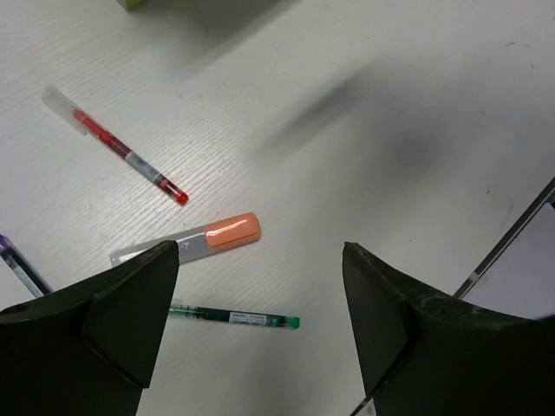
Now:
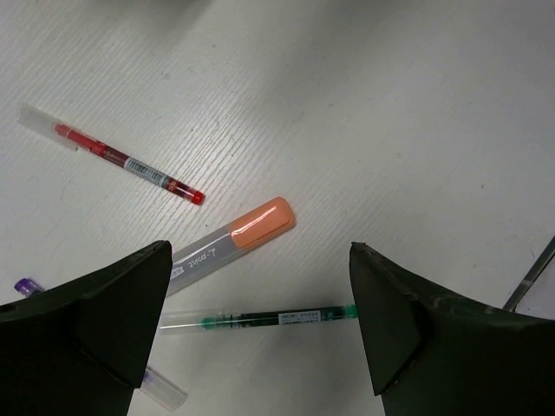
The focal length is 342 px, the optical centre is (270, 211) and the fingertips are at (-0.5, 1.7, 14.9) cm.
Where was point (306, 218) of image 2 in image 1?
[269, 236]
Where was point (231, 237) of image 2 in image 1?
[206, 236]
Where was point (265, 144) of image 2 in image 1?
[248, 169]
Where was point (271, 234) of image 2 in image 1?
[239, 241]
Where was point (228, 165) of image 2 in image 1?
[214, 178]
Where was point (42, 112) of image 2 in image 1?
[65, 95]
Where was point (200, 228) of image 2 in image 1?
[178, 225]
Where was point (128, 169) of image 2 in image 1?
[128, 161]
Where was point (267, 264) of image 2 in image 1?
[229, 267]
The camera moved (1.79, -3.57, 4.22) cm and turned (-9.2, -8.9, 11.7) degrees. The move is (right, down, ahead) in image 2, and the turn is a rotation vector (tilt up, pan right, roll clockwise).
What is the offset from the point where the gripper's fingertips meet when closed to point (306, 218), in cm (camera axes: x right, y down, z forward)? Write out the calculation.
In image 1: (269, 236)
Lens distortion: small
Corrected for the turn = (269, 236) rotated by (9.2, 8.9, -11.7) degrees = (322, 175)
Disparity in y = 175 - 218 = -43 px
Pixels from centre = 175 - 211 = -36 px
Depth = (focal length * move down - pixels from centre * move ahead) / disparity = (342 * (-3.57) - (-36) * 4.22) / (-43) = (-1220.94 - (-151.92)) / (-43) = -1069.02 / (-43) = 24.9 cm
Right of the camera = (x - centre x) * depth / focal length = (306 - 270) * 24.9 / 342 = 2.6 cm
Down from the camera = (y - centre y) * depth / focal length = (218 - 211) * 24.9 / 342 = 0.5 cm
From the fingertips = (right, down, depth) - fingertips = (2.6, 0.5, 24.9) - (-0.5, 1.7, 14.9) = (3.1, -1.2, 10.0) cm
Between the fingers? no
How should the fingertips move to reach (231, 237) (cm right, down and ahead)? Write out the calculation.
In image 1: (206, 236)
Lens distortion: small
Corrected for the turn = (206, 236) rotated by (9.2, 8.9, -11.7) degrees = (260, 188)
Disparity in y = 188 - 237 = -49 px
Pixels from centre = 188 - 211 = -23 px
Depth = (focal length * move down - pixels from centre * move ahead) / disparity = (342 * (-3.57) - (-23) * 4.22) / (-49) = (-1220.94 - (-97.06)) / (-49) = -1123.88 / (-49) = 22.9 cm
Right of the camera = (x - centre x) * depth / focal length = (231 - 270) * 22.9 / 342 = -2.6 cm
Down from the camera = (y - centre y) * depth / focal length = (237 - 211) * 22.9 / 342 = 1.7 cm
From the fingertips = (right, down, depth) - fingertips = (-2.6, 1.7, 22.9) - (-0.5, 1.7, 14.9) = (-2.1, 0.0, 8.0) cm
Between the fingers? no
